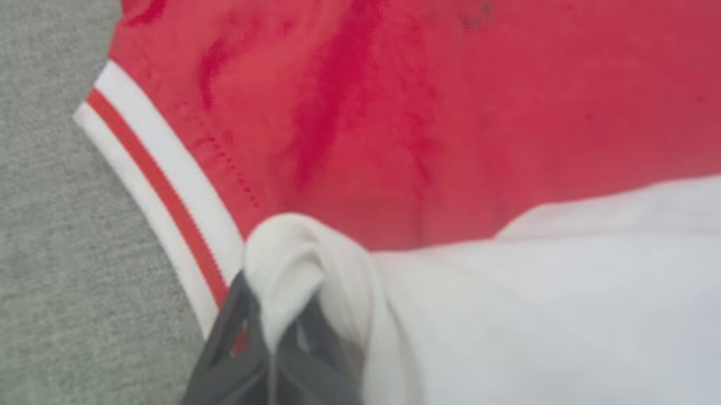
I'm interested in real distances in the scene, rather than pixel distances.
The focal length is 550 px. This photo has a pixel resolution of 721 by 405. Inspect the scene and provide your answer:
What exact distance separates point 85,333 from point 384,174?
7.0 cm

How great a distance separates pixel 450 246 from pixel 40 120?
9.7 cm

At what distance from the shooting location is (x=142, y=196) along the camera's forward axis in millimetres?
111

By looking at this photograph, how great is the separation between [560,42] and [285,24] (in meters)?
0.072

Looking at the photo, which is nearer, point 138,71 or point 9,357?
point 9,357

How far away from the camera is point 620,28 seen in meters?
0.157

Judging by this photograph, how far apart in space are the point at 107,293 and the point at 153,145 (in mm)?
34

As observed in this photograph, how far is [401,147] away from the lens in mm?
127

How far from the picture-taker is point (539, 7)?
0.158m

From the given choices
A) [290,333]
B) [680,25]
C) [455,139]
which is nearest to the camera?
[290,333]

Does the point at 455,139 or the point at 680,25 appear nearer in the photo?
the point at 455,139

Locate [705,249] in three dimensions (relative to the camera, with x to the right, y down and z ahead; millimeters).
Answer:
(71, 10, 120)

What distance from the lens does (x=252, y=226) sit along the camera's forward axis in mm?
109

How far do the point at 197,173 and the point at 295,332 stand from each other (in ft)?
0.150

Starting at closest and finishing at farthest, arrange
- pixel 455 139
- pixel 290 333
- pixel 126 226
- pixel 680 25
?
1. pixel 290 333
2. pixel 126 226
3. pixel 455 139
4. pixel 680 25

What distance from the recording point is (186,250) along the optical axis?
0.105 metres

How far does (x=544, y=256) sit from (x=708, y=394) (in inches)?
1.47

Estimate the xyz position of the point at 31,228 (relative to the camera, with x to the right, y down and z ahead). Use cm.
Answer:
(-6.8, 0.5, 10.6)

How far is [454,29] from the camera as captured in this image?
0.489 feet

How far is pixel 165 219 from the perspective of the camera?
10.8 cm

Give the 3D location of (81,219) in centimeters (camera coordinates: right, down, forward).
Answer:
(-5.8, 0.3, 10.9)

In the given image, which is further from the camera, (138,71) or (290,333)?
(138,71)

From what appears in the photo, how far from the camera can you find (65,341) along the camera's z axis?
0.095 m
